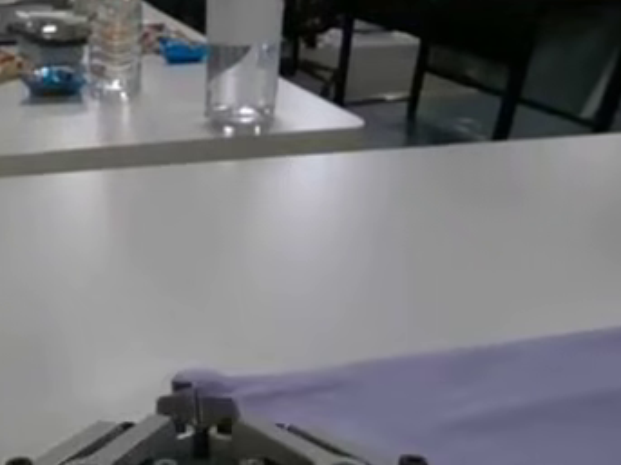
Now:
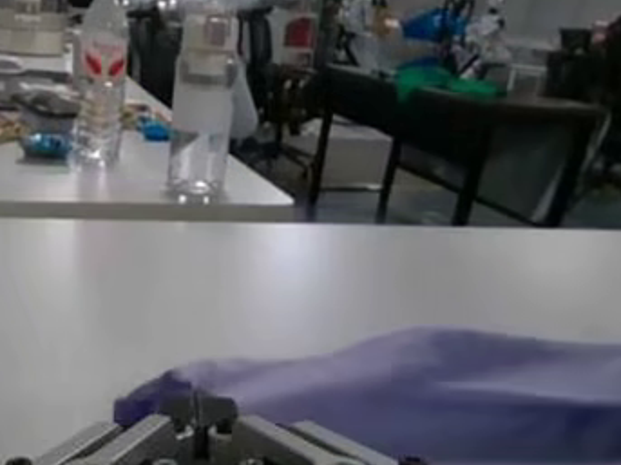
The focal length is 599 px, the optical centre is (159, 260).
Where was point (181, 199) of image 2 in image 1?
[227, 132]
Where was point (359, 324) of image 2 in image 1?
[506, 286]
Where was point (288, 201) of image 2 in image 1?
[358, 123]
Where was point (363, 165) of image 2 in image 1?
[388, 74]
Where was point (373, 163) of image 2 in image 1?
[400, 70]
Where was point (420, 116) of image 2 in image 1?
[455, 13]
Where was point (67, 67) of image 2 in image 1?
out of view
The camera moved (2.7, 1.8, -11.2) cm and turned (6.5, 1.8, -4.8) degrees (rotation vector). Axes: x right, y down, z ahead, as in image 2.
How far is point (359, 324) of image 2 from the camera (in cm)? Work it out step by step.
In image 1: (506, 286)
Lens distortion: small
With the camera's turn undone = (506, 286) rotated by (-6.5, -1.8, 4.8) degrees = (480, 382)
Shift in x = 480 − 359 = 121 px
Pixels from centre = 480 − 159 = 321 px
Depth = (focal length × move right − pixels from centre × move ahead) / shift = (599 × 2.7 − 321 × (-11.2)) / 121 = (1617.3 − (-3595.2)) / 121 = 5212.5 / 121 = 43.1 cm
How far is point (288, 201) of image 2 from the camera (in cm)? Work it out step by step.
In image 1: (358, 123)
Lens distortion: small
With the camera's turn undone = (358, 123) rotated by (-6.5, -1.8, 4.8) degrees = (342, 210)
Shift in x = 342 − 288 = 54 px
Pixels from centre = 342 − 159 = 183 px
Depth = (focal length × move right − pixels from centre × move ahead) / shift = (599 × 2.7 − 183 × (-11.2)) / 54 = (1617.3 − (-2049.6)) / 54 = 3666.9 / 54 = 67.9 cm
